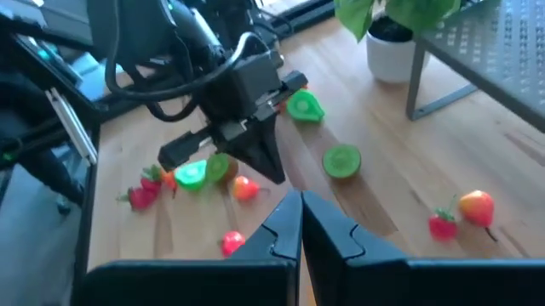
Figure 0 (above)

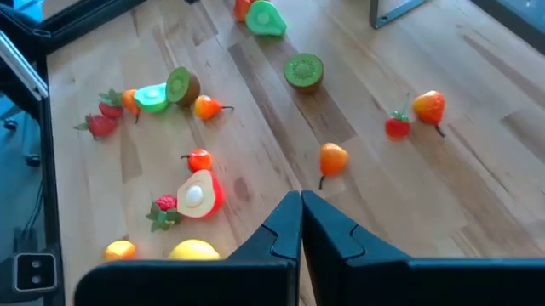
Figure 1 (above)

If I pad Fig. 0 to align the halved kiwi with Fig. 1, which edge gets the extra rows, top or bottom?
Bottom.
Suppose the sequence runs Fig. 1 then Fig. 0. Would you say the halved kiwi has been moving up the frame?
No.
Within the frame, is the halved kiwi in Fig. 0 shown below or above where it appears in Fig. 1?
Below.
